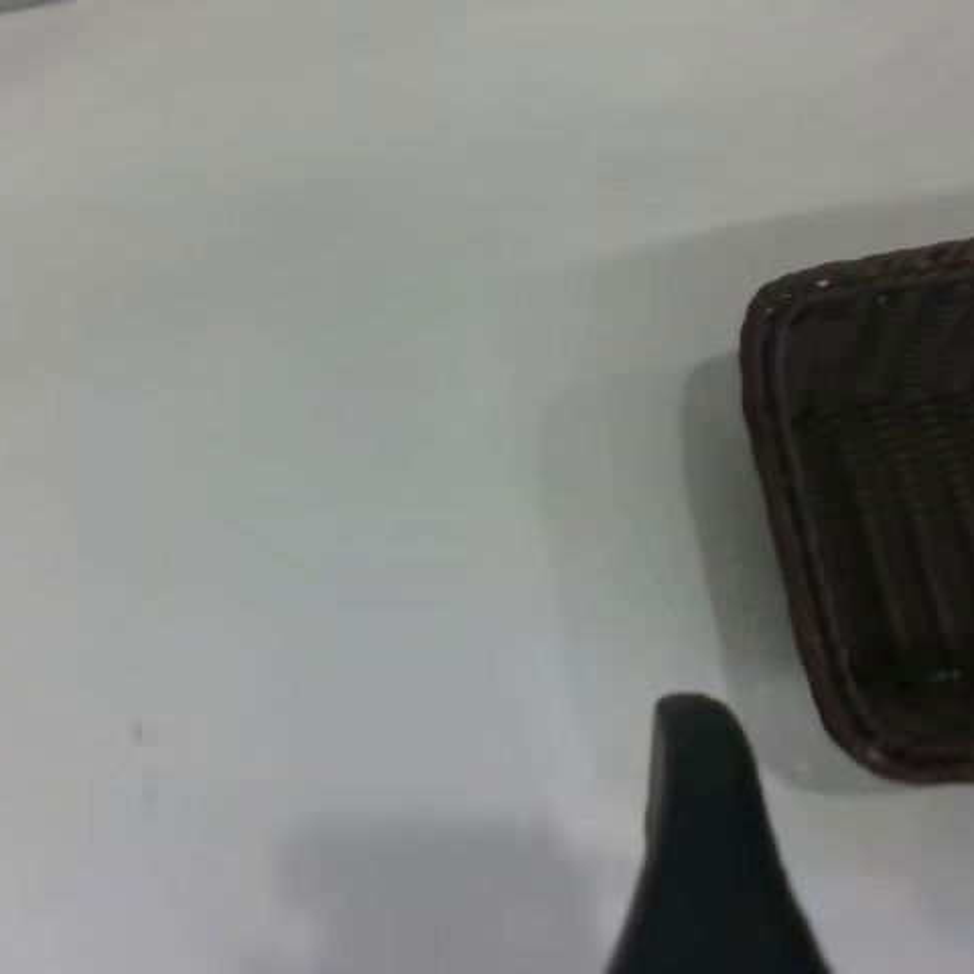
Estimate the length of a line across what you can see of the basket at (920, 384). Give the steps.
True size ≈ 19.9 cm
Edge pixels: (928, 248), (928, 780)
Size in pixels = 780 − 248 = 532 px
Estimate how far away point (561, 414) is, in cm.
57.5
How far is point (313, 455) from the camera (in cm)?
57.0
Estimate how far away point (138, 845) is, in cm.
52.3
